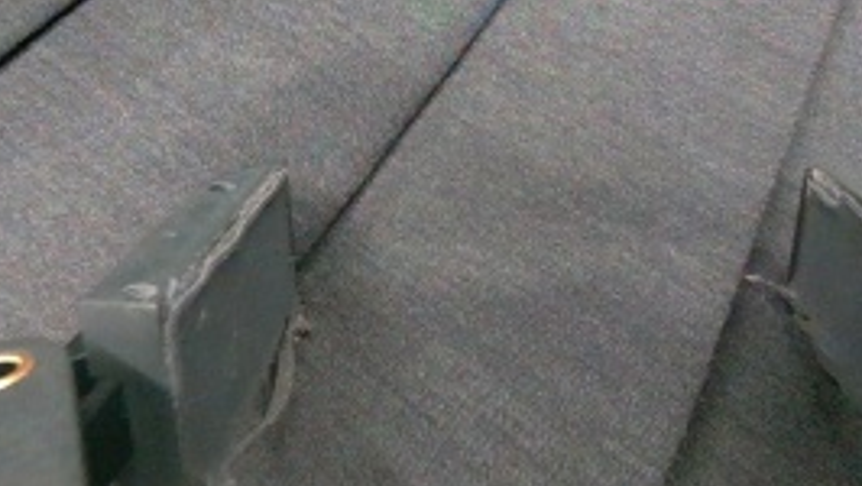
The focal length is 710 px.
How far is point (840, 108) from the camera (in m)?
0.11
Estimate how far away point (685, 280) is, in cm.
9.8
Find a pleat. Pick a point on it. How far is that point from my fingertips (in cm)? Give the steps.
Where the fingertips would meet: at (533, 215), depth ≈ 11.2 cm
Pleat: at (523, 98), depth ≈ 11.4 cm
Forward = object depth - fingertip depth = 11.4 - 11.2 = 0.2 cm
Right of the fingertips ≈ -0.1 cm
Down from the fingertips ≈ -1.9 cm
Total distance = √(forward² + right² + down²) = √(0.2² + (-0.1)² + (-1.9)²) = 1.9 cm
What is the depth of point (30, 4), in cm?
12.5
